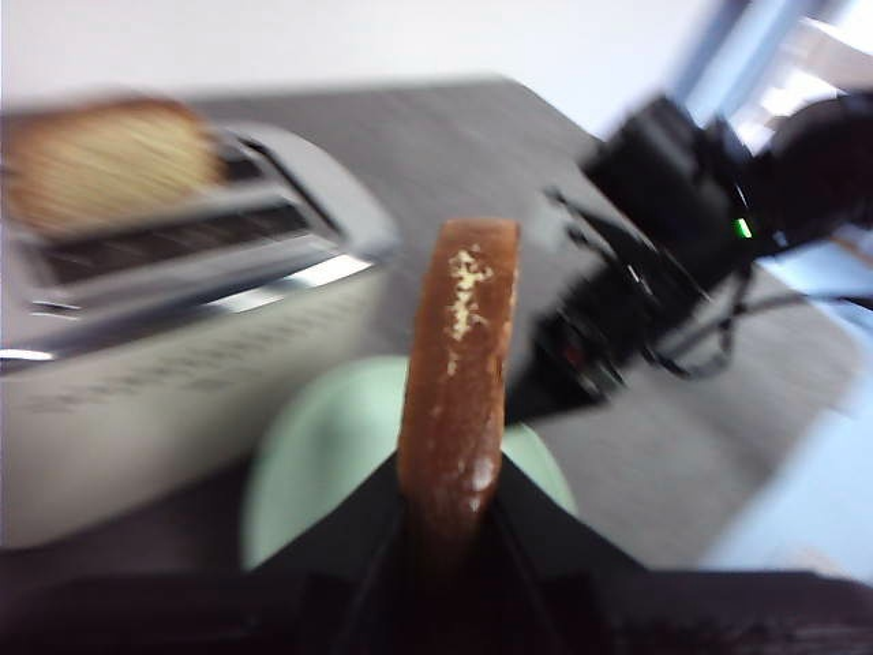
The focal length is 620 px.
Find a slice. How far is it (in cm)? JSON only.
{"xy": [102, 164], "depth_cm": 33.1}
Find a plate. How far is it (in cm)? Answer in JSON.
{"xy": [314, 464], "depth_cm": 39.5}
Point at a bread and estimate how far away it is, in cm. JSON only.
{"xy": [456, 355], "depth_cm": 9.9}
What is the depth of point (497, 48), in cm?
111.2
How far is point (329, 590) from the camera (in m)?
0.066
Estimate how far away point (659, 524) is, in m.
0.525
